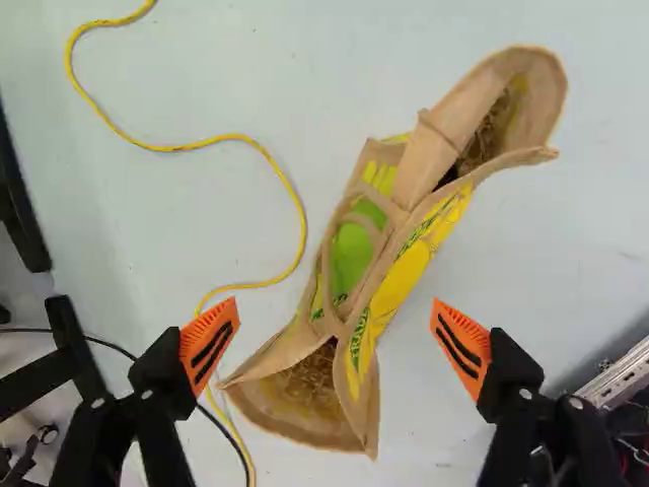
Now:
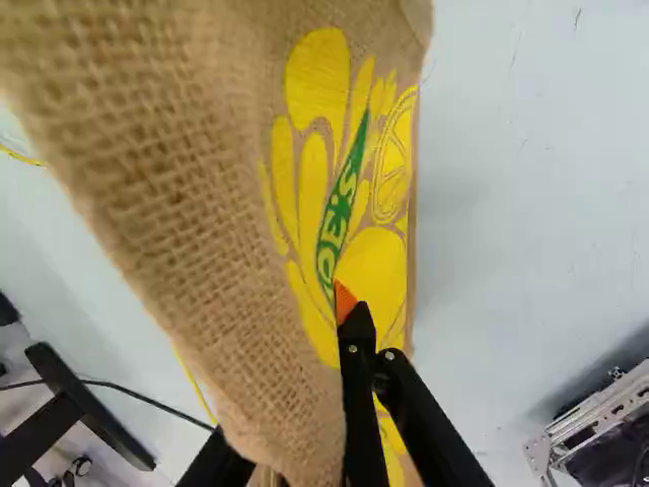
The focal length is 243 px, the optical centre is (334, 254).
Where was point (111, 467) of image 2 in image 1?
hidden
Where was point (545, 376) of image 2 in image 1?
hidden
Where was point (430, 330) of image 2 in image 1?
[418, 334]
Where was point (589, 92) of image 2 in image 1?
[549, 174]
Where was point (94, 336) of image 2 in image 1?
[120, 297]
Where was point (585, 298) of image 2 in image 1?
[540, 325]
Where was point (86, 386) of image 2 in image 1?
[89, 346]
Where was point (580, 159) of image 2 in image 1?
[540, 218]
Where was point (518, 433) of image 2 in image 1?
[480, 448]
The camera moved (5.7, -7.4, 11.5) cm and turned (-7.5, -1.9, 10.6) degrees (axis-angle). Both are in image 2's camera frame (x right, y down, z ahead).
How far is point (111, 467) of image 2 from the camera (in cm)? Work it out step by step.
Match in image 1: hidden, so can't triangulate
Estimated depth ≈ 100.4 cm
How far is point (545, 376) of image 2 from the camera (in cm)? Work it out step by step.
Match in image 1: hidden, so can't triangulate
Estimated depth ≈ 47.9 cm
